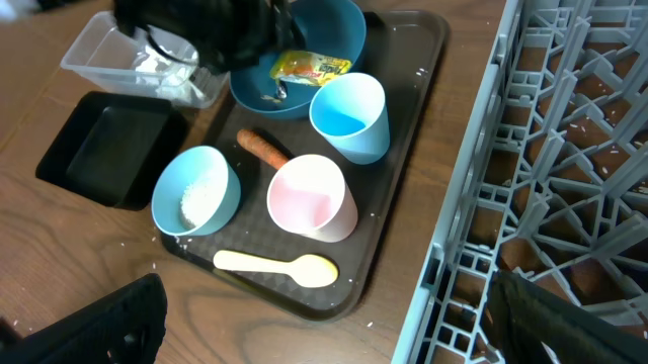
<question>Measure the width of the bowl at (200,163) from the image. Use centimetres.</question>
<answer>11.6 cm</answer>
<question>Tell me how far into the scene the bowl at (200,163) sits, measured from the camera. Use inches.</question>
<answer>17.4 in</answer>
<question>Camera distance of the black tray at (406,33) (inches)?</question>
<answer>17.2 in</answer>
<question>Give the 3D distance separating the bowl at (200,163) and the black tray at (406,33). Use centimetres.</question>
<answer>32.6 cm</answer>
